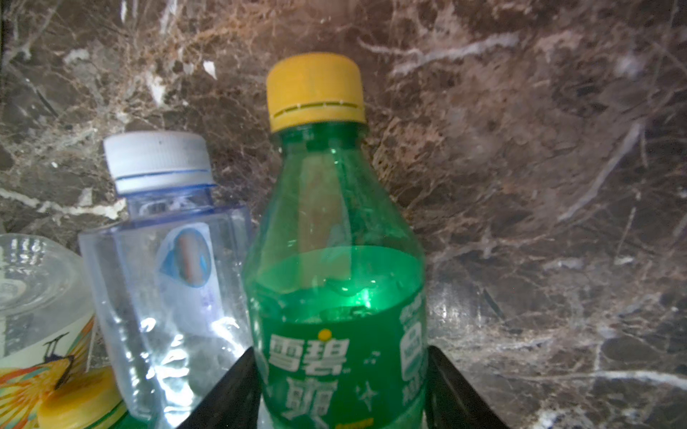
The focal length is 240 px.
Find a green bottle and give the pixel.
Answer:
(334, 222)

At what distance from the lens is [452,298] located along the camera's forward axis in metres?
0.115

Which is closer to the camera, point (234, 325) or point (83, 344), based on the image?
point (234, 325)

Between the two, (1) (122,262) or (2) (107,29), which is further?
(2) (107,29)

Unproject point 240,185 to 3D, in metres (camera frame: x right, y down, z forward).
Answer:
(-0.050, -0.017, 0.122)

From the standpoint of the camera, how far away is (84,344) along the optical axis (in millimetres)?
127

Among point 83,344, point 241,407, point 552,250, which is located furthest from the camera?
point 83,344

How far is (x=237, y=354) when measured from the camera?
0.090 metres

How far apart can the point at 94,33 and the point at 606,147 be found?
235 mm

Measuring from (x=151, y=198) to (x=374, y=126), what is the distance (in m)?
0.090

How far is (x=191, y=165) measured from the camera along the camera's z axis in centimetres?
8.9

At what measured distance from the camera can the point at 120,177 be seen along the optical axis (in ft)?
0.270

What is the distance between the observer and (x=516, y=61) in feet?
0.310

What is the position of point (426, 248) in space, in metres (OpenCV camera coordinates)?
(0.041, 0.012, 0.113)

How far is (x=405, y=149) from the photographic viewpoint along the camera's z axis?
107 millimetres

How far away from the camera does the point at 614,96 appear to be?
0.091m

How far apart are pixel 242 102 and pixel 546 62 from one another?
0.420ft

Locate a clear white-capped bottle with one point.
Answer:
[163,241]

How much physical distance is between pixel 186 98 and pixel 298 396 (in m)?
0.130
